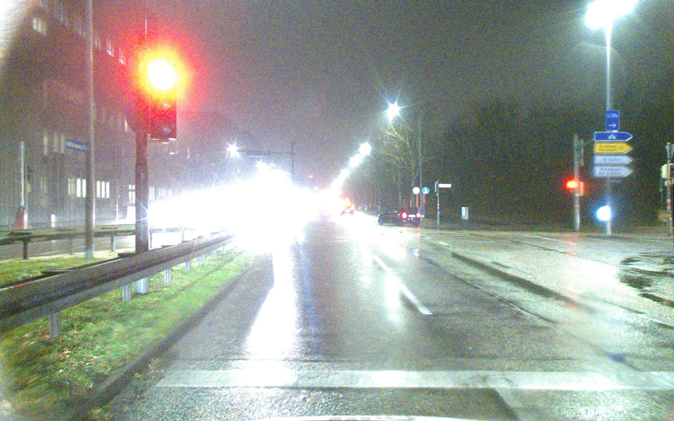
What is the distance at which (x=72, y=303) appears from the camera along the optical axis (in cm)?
492

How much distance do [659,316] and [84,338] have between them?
7.53 metres

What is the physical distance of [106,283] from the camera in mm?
5788

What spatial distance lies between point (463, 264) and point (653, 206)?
3922 cm

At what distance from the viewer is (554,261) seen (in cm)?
1584

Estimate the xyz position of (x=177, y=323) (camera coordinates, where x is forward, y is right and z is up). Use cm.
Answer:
(658, -192, -129)

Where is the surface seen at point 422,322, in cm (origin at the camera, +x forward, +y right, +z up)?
(772, 110, -149)

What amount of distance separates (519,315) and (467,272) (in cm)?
508

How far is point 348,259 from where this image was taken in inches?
634

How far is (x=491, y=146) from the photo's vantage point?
69.5 metres

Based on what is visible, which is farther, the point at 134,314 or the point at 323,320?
the point at 323,320

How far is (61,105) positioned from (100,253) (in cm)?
4253

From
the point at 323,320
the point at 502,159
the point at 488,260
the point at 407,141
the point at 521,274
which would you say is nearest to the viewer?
the point at 323,320

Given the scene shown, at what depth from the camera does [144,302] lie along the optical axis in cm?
750

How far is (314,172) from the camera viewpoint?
42.3 meters

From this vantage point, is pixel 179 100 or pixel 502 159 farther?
pixel 502 159

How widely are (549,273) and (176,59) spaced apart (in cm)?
929

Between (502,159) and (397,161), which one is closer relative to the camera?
(397,161)

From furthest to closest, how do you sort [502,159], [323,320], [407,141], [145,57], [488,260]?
[502,159], [407,141], [488,260], [145,57], [323,320]

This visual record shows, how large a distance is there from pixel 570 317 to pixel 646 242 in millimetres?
16520

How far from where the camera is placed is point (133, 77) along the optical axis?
8.38 meters

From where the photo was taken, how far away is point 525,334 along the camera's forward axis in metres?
6.95

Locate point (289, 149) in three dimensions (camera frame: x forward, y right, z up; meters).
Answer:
(42.02, -3.95, 4.07)
